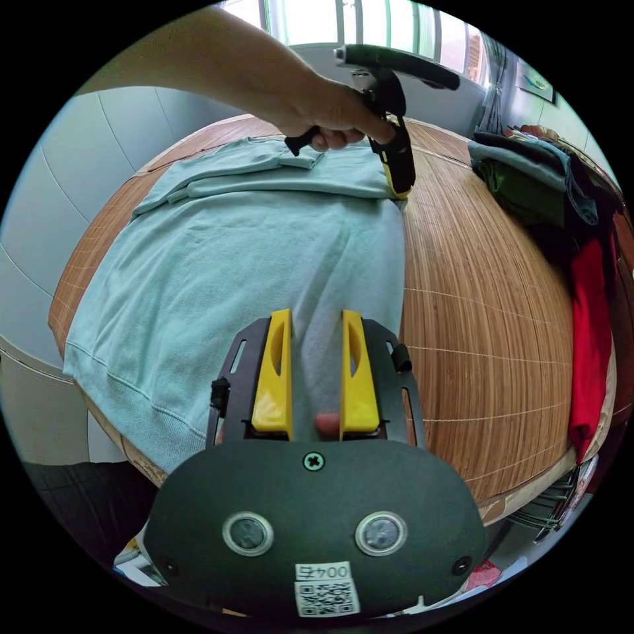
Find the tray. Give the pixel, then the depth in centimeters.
I can't see the tray here.
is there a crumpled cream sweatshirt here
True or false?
False
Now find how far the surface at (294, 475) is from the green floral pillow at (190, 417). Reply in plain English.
I don't see the green floral pillow anywhere in the frame.
